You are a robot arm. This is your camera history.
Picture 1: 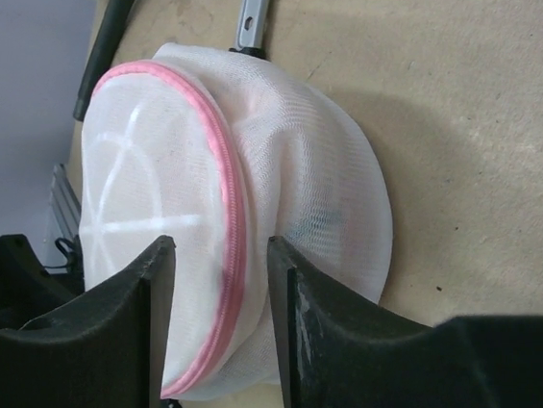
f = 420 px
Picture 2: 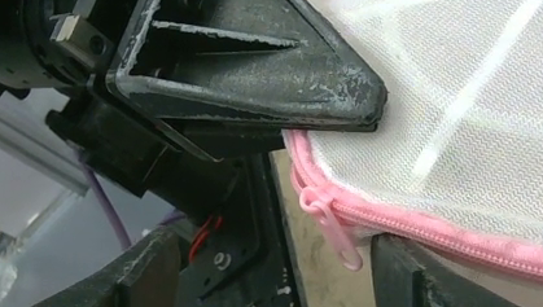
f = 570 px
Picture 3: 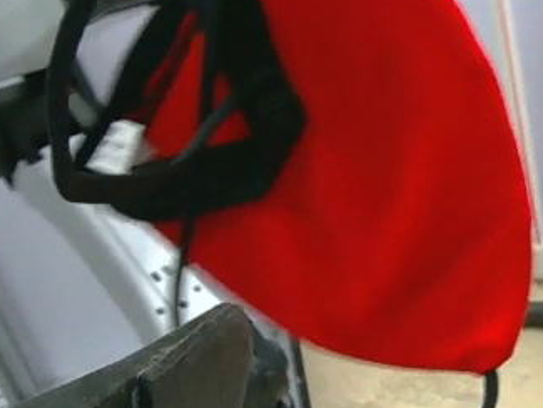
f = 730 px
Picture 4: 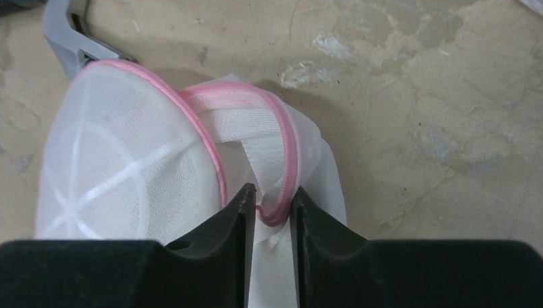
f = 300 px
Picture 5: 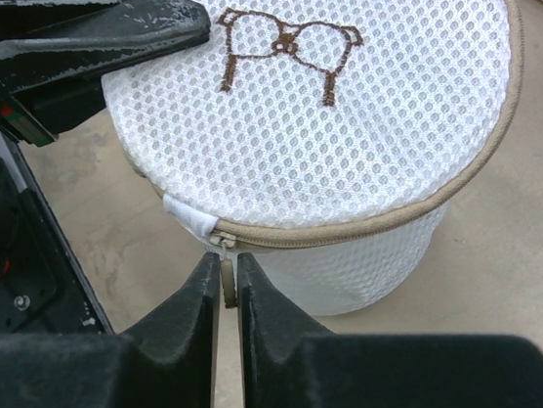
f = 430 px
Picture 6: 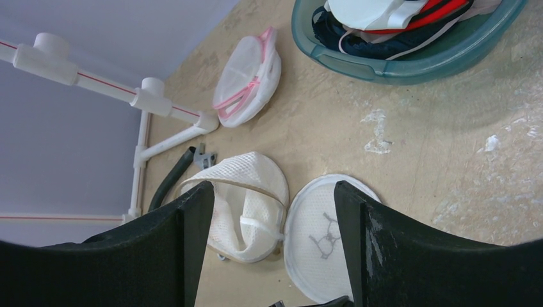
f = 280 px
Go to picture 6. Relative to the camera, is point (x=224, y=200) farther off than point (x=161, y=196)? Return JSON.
{"value": false}
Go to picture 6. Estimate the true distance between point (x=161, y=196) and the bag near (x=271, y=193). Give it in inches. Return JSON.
{"value_in": 15.7}
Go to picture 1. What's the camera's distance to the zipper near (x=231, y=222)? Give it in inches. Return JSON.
{"value_in": 5.4}
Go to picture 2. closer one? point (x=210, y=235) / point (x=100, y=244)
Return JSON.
{"value": "point (x=210, y=235)"}
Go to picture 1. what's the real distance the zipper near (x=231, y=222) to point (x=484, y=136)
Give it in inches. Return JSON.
{"value_in": 4.1}
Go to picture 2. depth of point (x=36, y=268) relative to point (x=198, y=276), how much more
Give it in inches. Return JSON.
{"value_in": 12.6}
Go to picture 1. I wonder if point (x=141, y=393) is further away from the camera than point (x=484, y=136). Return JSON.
{"value": false}
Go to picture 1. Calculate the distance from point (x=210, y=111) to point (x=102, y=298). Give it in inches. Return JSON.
{"value_in": 3.2}
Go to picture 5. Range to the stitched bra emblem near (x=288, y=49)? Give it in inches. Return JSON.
{"value_in": 6.5}
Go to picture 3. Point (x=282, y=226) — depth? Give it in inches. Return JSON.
{"value_in": 8.5}
